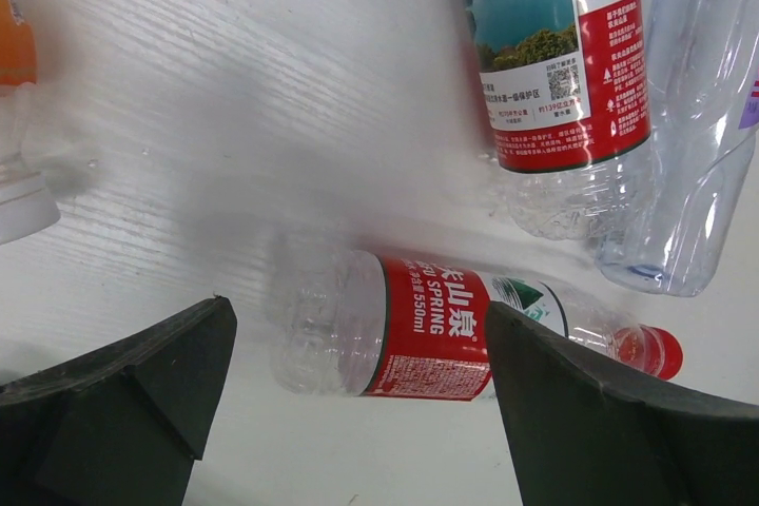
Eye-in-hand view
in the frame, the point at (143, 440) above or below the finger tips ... below
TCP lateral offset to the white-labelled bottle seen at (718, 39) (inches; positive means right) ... 6.0
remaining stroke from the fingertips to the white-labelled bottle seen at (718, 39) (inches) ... 4.5
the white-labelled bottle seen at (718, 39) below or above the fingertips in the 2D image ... above
